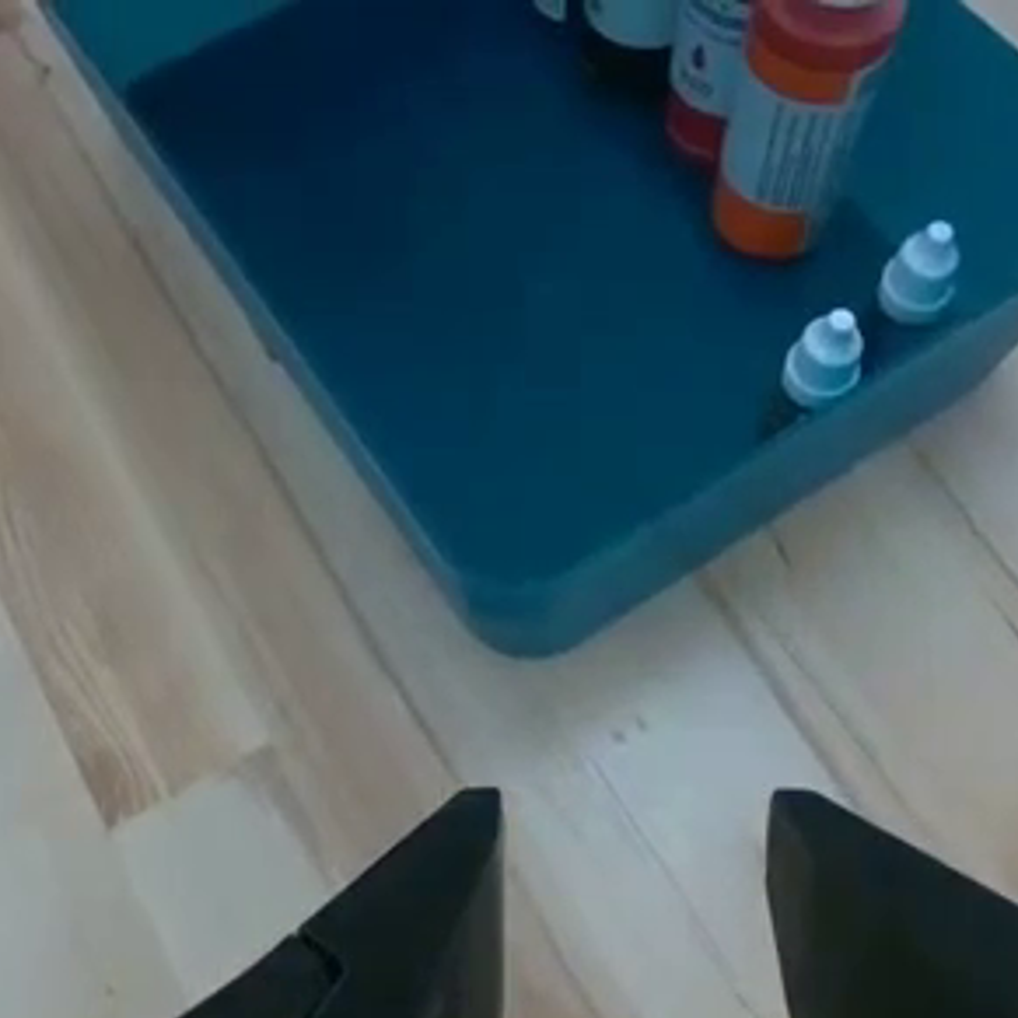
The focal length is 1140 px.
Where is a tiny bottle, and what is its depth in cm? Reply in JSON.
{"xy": [638, 71], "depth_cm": 34.5}
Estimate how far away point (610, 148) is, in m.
0.345
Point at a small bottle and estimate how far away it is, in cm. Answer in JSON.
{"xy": [918, 285], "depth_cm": 27.8}
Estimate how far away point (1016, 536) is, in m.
0.297
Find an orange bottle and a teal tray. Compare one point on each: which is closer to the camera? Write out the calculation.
Orange bottle: pixel (771, 145), depth: about 29.2 cm
Teal tray: pixel (442, 208), depth: about 33.9 cm
Depths: 29.2 < 33.9
Closer: orange bottle
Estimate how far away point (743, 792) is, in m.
0.274
